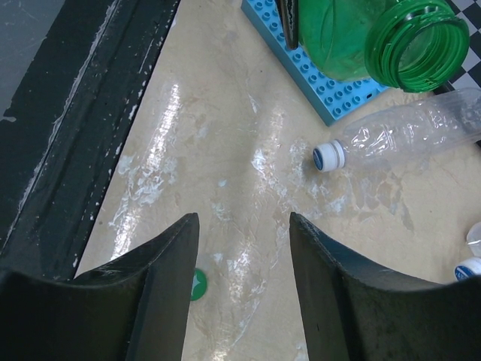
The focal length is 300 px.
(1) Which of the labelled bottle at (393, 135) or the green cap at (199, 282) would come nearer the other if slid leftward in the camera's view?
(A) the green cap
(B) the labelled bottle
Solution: (B) the labelled bottle
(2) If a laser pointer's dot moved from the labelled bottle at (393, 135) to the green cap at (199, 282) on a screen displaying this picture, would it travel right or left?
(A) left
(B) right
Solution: (A) left
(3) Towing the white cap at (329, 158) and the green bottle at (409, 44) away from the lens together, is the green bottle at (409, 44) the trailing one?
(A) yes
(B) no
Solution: (A) yes
